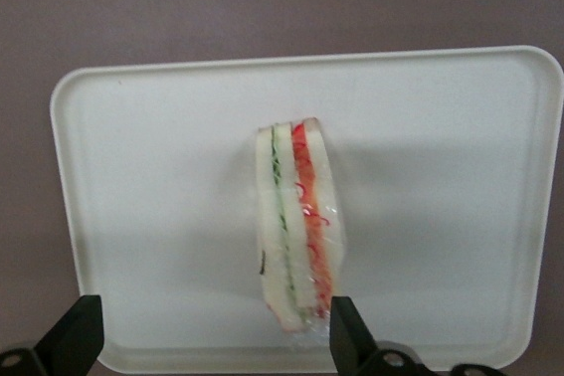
Query: The layered wedge sandwich near column 298, row 228 — how much sideways and how much up or down to line up? Use a full sentence.
Result: You point straight at the layered wedge sandwich near column 298, row 228 after moving 4.7 cm right and 0.2 cm up.
Query: Estimate depth: the layered wedge sandwich near column 298, row 228. Use a full sentence.
Result: By my estimate, the layered wedge sandwich near column 298, row 228 is 25.9 cm from the camera.
Query: lateral/vertical alignment correction for the smooth cream tray near column 156, row 152
Use a full sentence.
Result: To center the smooth cream tray near column 156, row 152 on the tool axis, the gripper moves 6.0 cm left and 4.7 cm up.
Query: gripper pushed 9 cm where it points... still short of the smooth cream tray near column 156, row 152? Answer yes or no.
Result: yes
